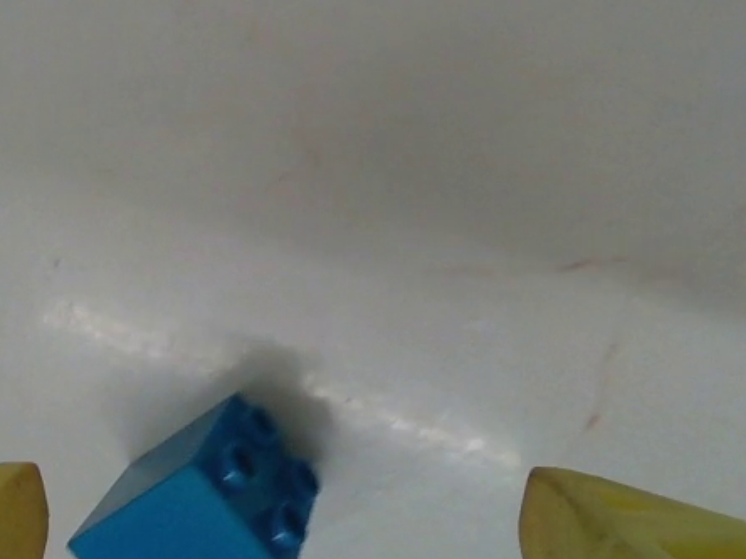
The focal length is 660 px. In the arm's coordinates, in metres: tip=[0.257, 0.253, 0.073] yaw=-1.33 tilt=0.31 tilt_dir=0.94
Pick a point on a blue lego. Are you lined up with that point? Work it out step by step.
Blue lego: at (195, 534)
Where the gripper would land: (336, 356)
Gap right in the image ≈ -0.023 m
Gap up in the image ≈ -0.028 m
Image right, in the arm's axes = (cos(yaw), sin(yaw)) = (cos(-1.33), sin(-1.33)) = (0.238, -0.971)
Image up, in the arm's axes = (-sin(yaw), cos(yaw)) = (0.971, 0.238)
Move = gap right * image right + gap up * image up = -0.023 * (0.238, -0.971) + (-0.028) * (0.971, 0.238) = (-0.033, 0.016) m
Goal = tip + move = (0.257, 0.253) + (-0.033, 0.016) = (0.224, 0.269) m
Distance to move = sqrt((-0.033)^2 + 0.016^2) = 0.037 m
Lined up (within 0.02 m)? 0.037 >= 0.02, so no
